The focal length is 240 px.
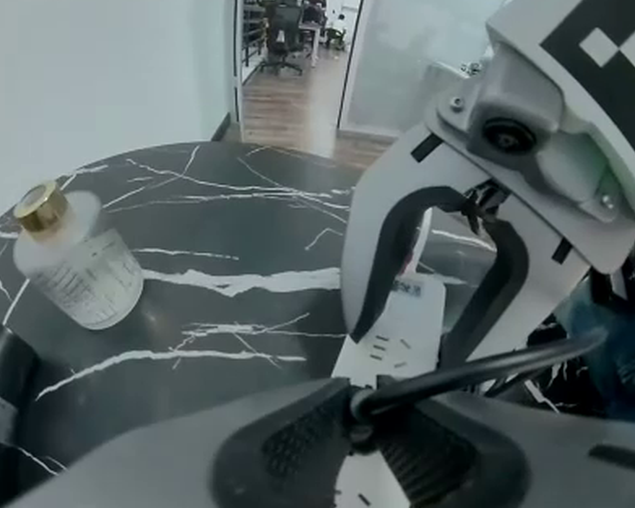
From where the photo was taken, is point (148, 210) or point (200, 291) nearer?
point (200, 291)

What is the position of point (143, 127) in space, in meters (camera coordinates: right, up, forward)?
(-0.635, 0.450, 0.758)

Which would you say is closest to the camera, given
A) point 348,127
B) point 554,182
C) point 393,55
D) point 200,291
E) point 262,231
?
point 554,182

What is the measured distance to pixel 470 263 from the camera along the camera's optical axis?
0.230m

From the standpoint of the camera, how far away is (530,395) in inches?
5.45

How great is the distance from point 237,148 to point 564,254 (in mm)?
356

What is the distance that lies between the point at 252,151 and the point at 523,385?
0.397 m

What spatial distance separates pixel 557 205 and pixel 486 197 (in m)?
0.030

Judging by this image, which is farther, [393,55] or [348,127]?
[348,127]

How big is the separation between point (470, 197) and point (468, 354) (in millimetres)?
71

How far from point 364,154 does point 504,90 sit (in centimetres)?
192.7

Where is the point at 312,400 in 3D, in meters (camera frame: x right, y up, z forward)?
(-0.003, -0.057, 0.088)

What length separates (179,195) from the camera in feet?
0.813

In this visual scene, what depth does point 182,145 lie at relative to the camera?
0.316m

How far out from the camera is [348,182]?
0.292 metres

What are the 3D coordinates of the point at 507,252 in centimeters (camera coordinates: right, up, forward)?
(8.1, 0.1, 8.6)

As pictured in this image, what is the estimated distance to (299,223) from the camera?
0.237 meters

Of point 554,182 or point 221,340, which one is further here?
point 221,340

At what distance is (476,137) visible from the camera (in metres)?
0.068

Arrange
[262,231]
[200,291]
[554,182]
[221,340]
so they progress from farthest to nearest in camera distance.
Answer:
[262,231] > [200,291] > [221,340] > [554,182]

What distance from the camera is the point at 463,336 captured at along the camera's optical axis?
0.322 ft

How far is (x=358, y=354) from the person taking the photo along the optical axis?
0.440 ft

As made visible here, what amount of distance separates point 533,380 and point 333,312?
0.186m
